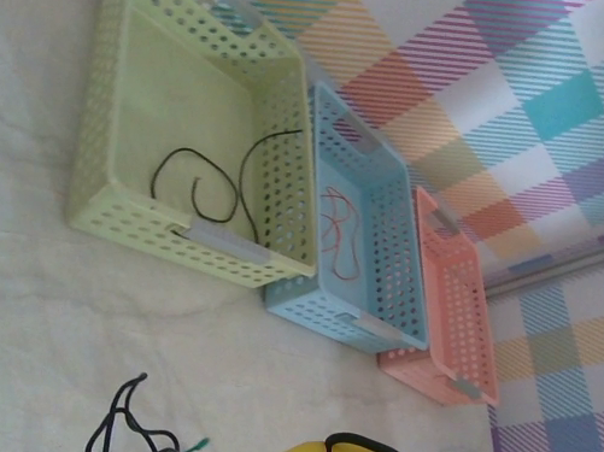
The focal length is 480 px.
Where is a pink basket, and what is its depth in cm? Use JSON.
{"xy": [459, 385], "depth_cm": 61.9}
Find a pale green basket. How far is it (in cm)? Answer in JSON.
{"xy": [200, 76], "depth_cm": 52.1}
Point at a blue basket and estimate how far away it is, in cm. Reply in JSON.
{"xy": [361, 224], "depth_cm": 70.1}
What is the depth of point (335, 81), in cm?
61.4
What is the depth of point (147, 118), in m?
0.442
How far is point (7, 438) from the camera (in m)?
0.283
